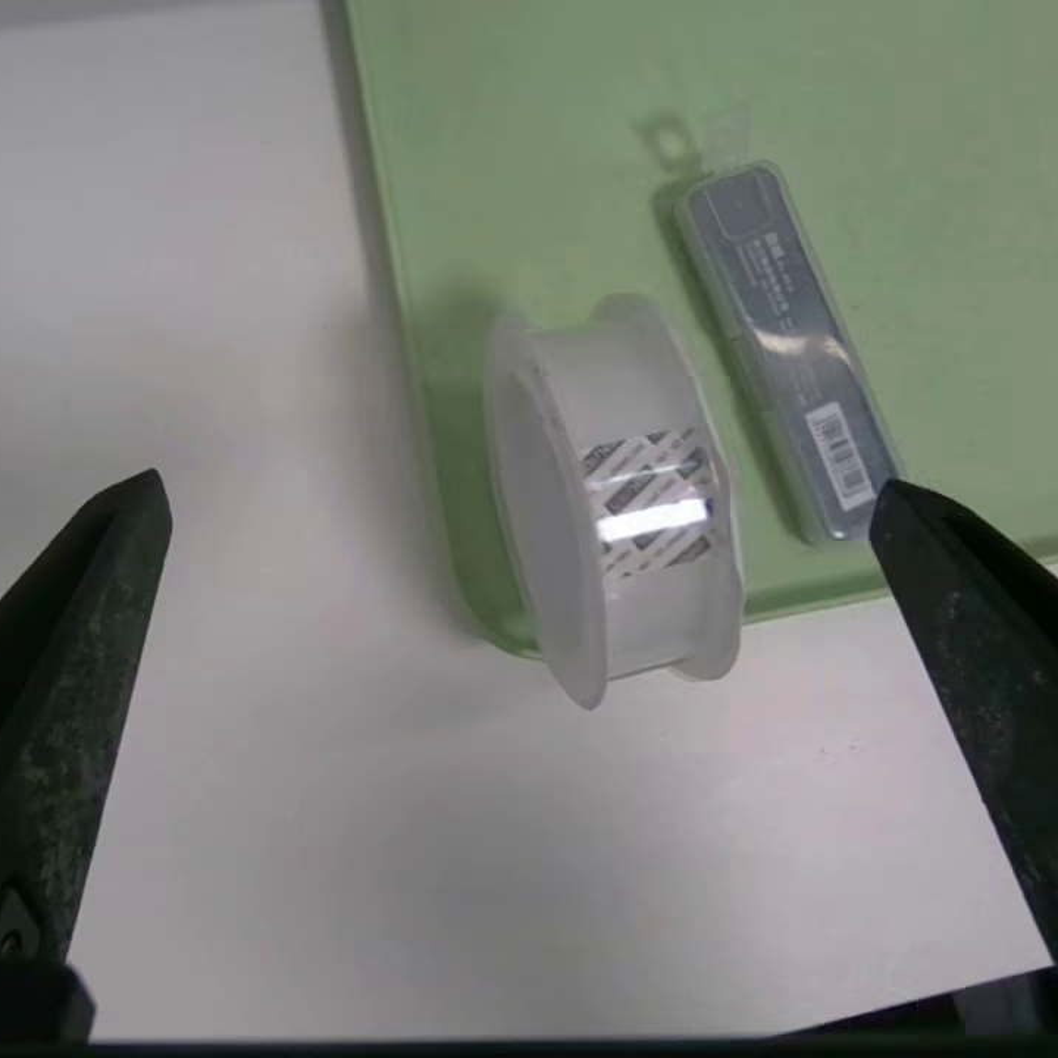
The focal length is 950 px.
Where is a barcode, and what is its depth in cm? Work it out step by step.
Pixel: (850, 479)
Endpoints: (821, 407), (859, 504)
Size in pixels = √((859 - 821)² + (504 - 407)²) = 104 px
Actual size ≈ 3.4 cm
Distance from the camera = focal length × actual size / size in pixels = 950 × 3.4 / 104 = 31.1 cm
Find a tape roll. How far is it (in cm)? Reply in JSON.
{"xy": [601, 431], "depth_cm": 20.6}
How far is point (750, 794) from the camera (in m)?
0.316
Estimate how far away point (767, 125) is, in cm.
31.8
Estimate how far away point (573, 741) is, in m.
0.309
